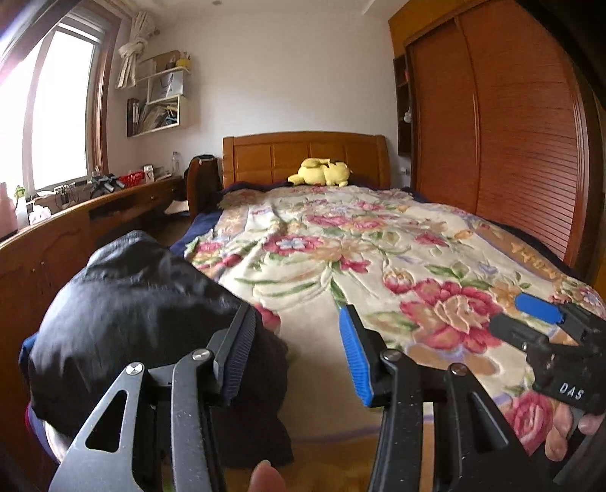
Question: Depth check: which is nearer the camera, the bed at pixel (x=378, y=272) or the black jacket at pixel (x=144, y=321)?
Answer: black jacket

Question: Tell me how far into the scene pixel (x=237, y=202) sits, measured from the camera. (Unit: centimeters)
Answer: 144.7

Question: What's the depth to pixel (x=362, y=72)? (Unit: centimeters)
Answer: 159.7

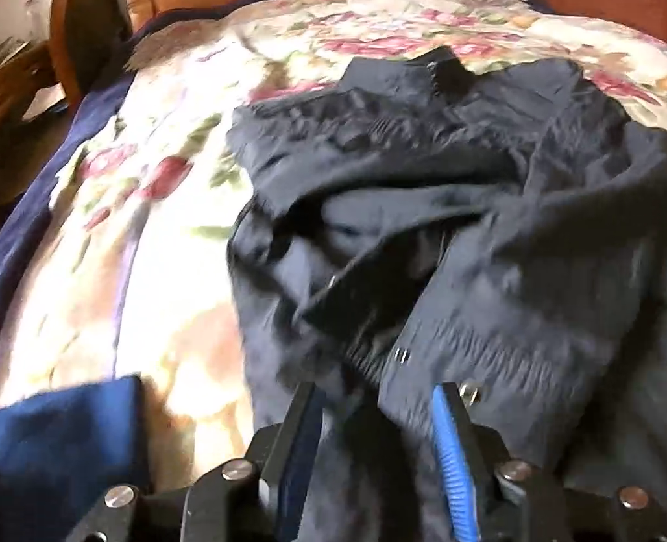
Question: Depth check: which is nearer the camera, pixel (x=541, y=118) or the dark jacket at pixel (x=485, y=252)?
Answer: dark jacket at pixel (x=485, y=252)

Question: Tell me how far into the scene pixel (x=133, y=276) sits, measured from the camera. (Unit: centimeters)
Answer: 30.2

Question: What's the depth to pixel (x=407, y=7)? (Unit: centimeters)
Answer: 100.7

